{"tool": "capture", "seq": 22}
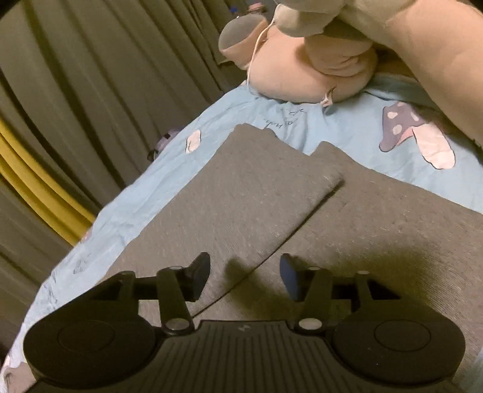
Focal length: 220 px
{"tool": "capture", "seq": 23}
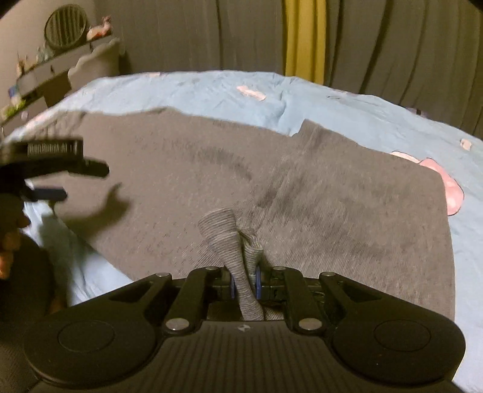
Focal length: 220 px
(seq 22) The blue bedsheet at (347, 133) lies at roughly 23.8 centimeters from the camera.
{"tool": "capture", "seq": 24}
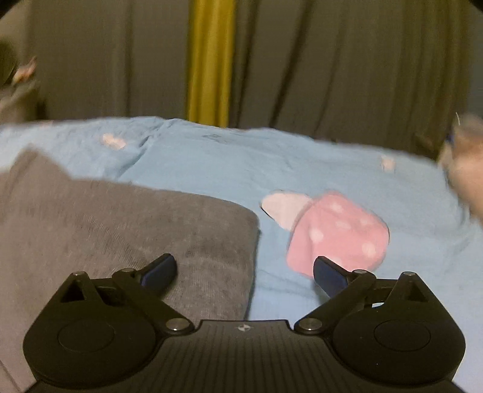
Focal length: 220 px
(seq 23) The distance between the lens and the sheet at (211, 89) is 46.1 centimeters.
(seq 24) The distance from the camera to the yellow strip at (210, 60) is 90.2 centimeters.
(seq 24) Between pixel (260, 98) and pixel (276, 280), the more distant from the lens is pixel (260, 98).
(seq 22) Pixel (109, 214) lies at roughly 41.2 centimeters from the camera.
